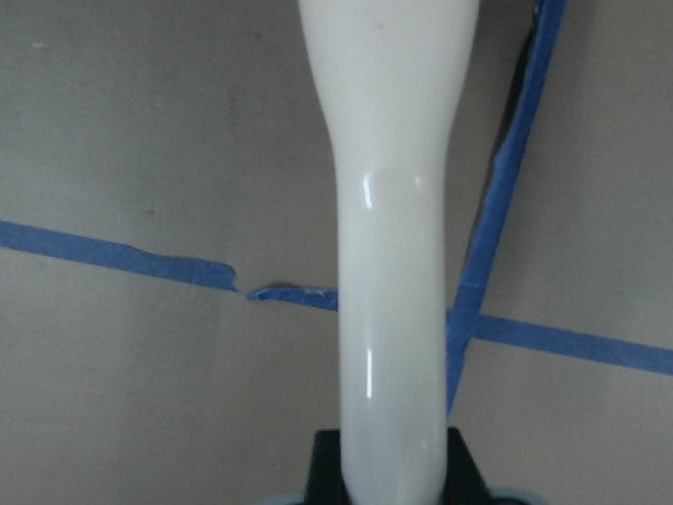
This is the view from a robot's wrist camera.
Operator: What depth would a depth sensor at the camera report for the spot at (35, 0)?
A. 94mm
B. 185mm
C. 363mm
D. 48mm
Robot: B. 185mm
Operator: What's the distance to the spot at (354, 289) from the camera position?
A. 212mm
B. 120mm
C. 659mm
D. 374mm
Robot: B. 120mm
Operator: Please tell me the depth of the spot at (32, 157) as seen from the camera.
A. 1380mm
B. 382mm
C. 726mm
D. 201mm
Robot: D. 201mm
